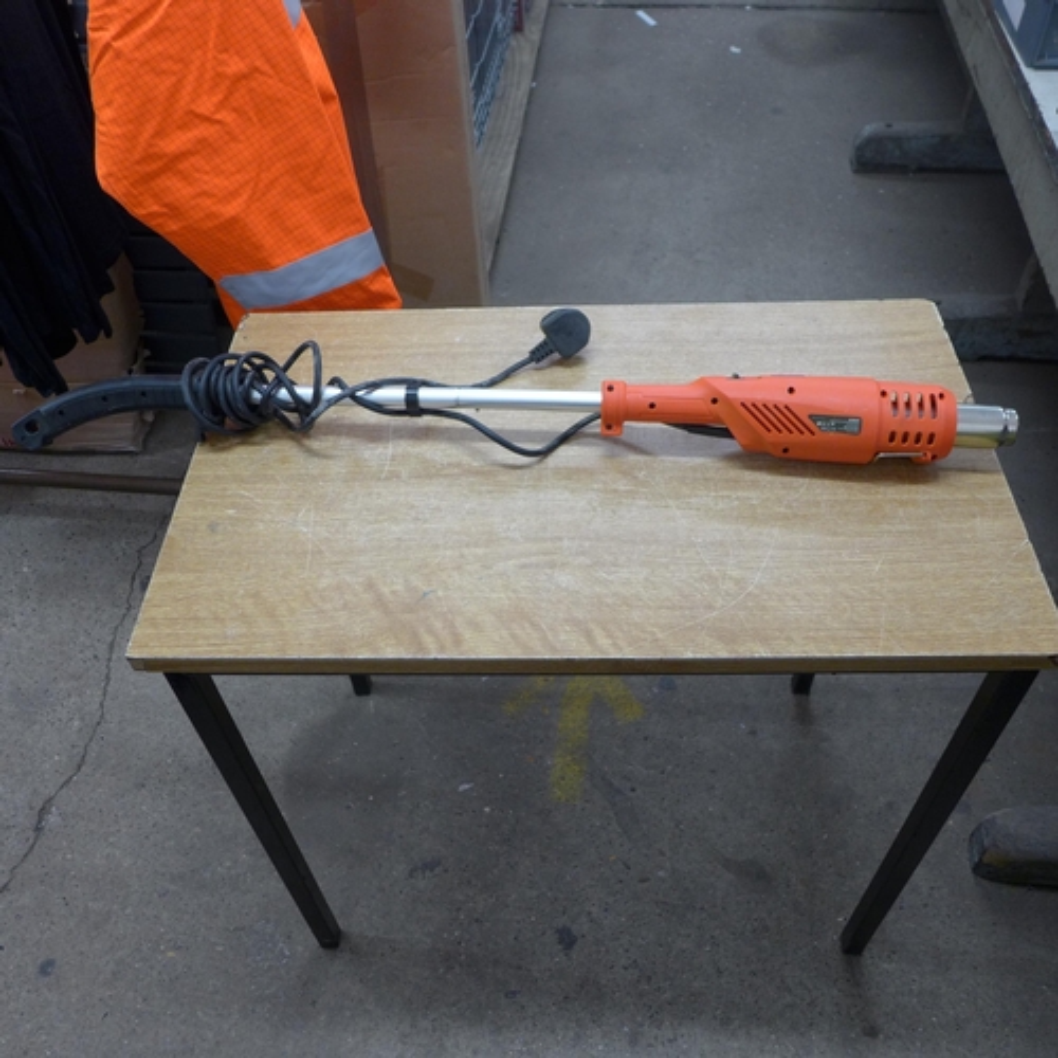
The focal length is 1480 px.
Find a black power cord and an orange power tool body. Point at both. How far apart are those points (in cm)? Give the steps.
Black power cord: pixel (295, 411), depth ≈ 133.6 cm
Orange power tool body: pixel (800, 413), depth ≈ 125.4 cm
Difference in the image plane ≈ 44.2 cm
Depth difference = 133.6 − 125.4 = 8.2 cm
Straight-line distance = √(difference in the image plane² + depth difference²) = √(44.2² + 8.2²) = 45.0 cm
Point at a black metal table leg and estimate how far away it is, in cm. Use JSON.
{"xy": [938, 800], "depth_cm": 132.9}
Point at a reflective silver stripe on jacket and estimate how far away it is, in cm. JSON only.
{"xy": [307, 274], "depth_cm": 162.1}
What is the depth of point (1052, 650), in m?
1.141
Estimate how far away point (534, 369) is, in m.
1.386
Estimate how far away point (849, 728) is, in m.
1.840
